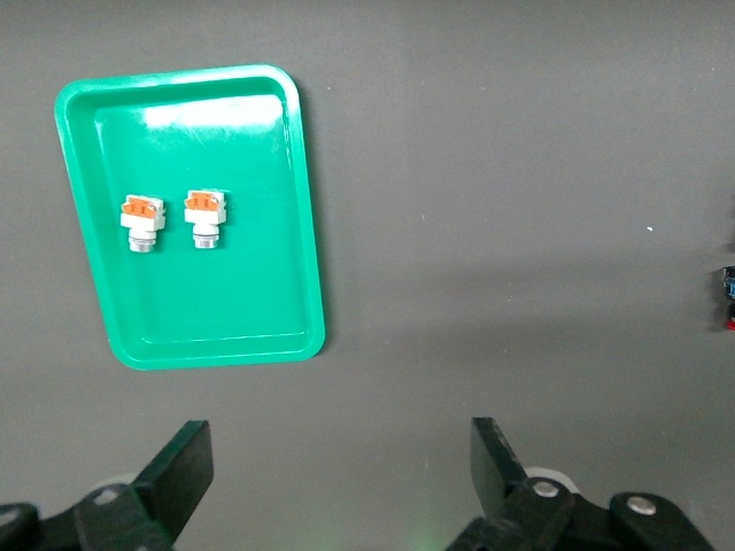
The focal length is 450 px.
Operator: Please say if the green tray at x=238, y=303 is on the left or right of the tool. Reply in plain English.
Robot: The lateral correction needed for the green tray at x=238, y=303 is to the left.
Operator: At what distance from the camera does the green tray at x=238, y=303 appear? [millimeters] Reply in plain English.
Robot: In camera coordinates, the green tray at x=238, y=303 has a depth of 550 mm.
